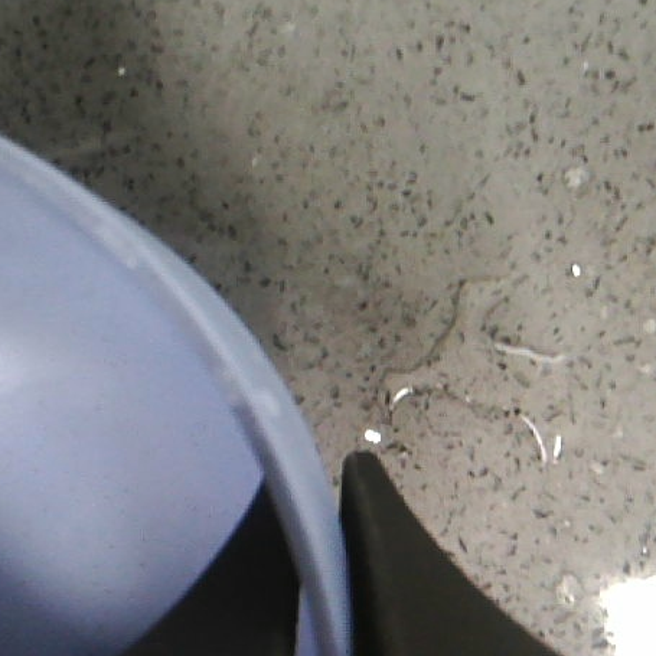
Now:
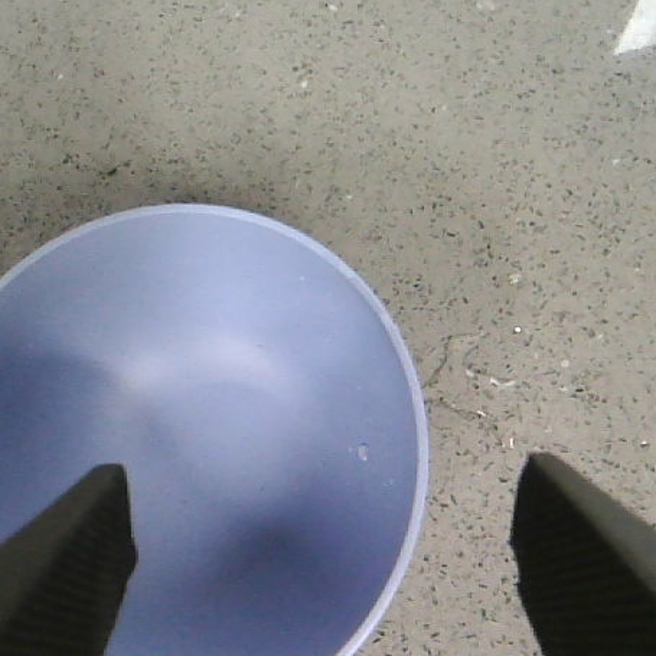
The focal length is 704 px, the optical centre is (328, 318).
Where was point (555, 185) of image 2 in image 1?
[654, 0]
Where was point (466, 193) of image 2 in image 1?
[496, 18]
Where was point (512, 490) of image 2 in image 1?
[555, 531]
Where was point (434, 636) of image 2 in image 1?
out of view
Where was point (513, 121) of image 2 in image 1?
out of view
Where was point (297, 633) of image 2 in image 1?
out of view
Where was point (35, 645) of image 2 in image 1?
on the gripper
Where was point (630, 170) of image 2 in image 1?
out of view
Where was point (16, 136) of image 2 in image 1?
out of view
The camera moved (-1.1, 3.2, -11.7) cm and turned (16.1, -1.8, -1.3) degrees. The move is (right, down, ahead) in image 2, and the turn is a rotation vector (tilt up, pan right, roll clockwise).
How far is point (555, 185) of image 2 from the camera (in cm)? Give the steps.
Same point in image 1: (654, 0)
Lens distortion: small
With the camera's turn undone = (654, 0) rotated by (-16.1, 1.8, 1.3) degrees = (659, 221)
Parallax in x = 659 - 555 = 104 px
Pixels from centre = 659 - 328 = 331 px
Depth = (focal length · move right - pixels from centre · move ahead) / parallax = (704 · (-1.1) - 331 · (-11.7)) / 104 = (-774.4 - (-3872.7)) / 104 = 3098.3 / 104 = 29.8 cm
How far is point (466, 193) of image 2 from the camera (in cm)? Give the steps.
Same point in image 1: (496, 18)
Lens distortion: small
With the camera's turn undone = (496, 18) rotated by (-16.1, 1.8, 1.3) degrees = (511, 234)
Parallax in x = 511 - 466 = 45 px
Pixels from centre = 511 - 328 = 183 px
Depth = (focal length · move right - pixels from centre · move ahead) / parallax = (704 · (-1.1) - 183 · (-11.7)) / 45 = (-774.4 - (-2141.1)) / 45 = 1366.7 / 45 = 30.4 cm
